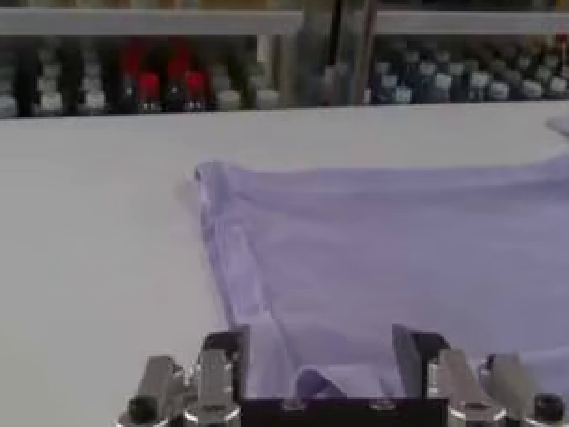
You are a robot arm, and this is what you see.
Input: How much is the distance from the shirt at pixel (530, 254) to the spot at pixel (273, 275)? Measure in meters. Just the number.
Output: 0.162
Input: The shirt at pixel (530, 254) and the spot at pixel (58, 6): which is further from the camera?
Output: spot at pixel (58, 6)
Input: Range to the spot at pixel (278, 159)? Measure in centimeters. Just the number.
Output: 43.9
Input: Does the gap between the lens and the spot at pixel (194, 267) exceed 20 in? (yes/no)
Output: no
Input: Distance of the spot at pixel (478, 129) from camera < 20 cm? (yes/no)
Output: no
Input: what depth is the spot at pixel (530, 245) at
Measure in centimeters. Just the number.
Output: 38.2
